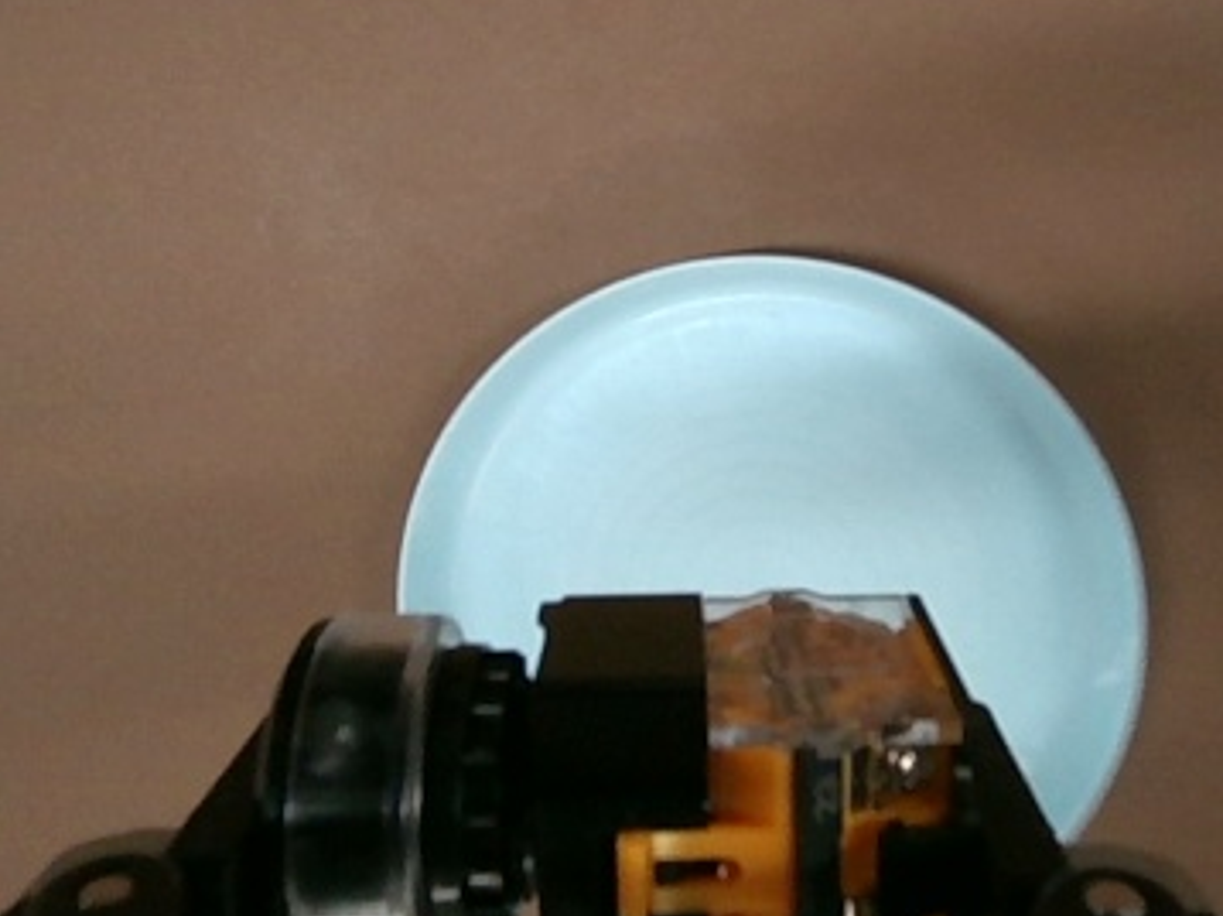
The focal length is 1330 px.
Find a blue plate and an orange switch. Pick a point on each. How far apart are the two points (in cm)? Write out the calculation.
Blue plate: at (777, 435), depth ~ 33.3 cm
Orange switch: at (739, 815), depth ~ 12.5 cm
Difference across the image ~ 1.9 cm
Depth difference = 33.3 - 12.5 = 20.8 cm
Total distance = sqrt(difference across the image**2 + depth difference**2) = sqrt(1.9**2 + 20.8**2) = 20.9 cm
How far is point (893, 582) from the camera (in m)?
0.336
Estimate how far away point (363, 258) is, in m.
0.346
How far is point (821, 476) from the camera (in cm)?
33.4
